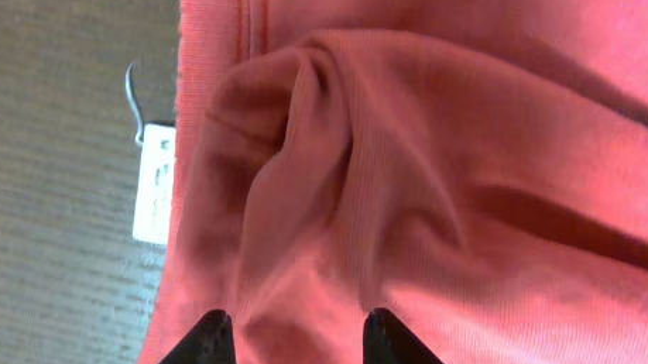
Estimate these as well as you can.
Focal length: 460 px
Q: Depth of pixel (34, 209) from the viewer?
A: I'd say 4.8 inches.
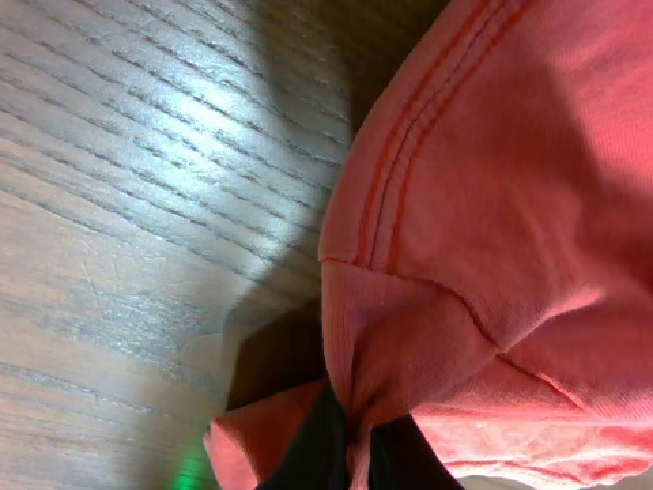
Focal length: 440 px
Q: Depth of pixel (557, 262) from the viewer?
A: I'd say 4.8 inches.
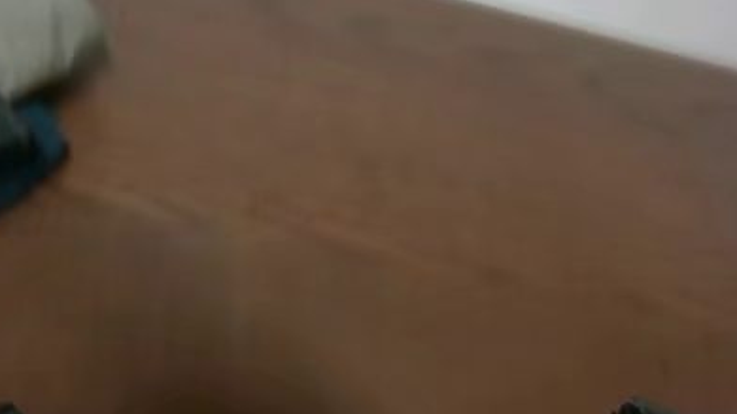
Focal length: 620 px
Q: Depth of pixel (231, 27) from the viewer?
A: I'd say 17.4 inches.
